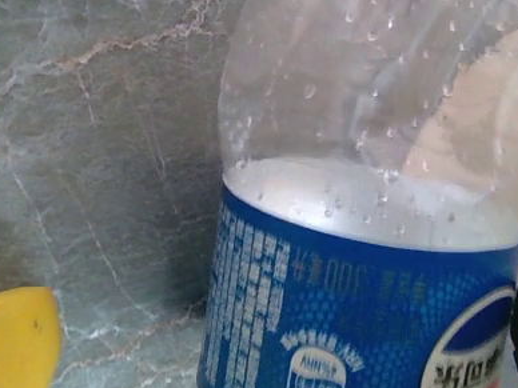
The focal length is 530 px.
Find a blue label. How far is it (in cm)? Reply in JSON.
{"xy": [345, 336], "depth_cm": 7.7}
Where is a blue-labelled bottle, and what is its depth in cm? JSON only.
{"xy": [366, 182], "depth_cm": 8.0}
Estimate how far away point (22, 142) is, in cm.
9.6
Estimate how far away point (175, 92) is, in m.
0.114
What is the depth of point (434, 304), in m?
0.077
